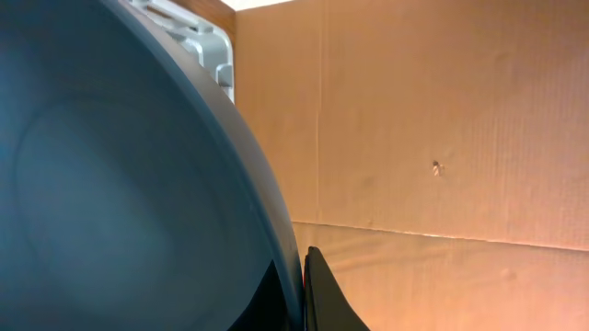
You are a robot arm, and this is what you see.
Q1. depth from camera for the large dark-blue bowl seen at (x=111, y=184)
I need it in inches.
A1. The camera is 4.8 in from the large dark-blue bowl seen at (x=111, y=184).

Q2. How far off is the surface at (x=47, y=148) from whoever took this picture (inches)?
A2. It's 4.8 in away.

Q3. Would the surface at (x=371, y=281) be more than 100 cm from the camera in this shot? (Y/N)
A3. N

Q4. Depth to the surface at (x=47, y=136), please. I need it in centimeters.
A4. 12.1 cm.

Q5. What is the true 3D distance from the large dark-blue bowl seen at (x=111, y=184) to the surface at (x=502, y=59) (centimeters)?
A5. 51.7 cm or so.

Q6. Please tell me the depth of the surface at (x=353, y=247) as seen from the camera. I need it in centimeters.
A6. Roughly 53.6 cm from the viewpoint.

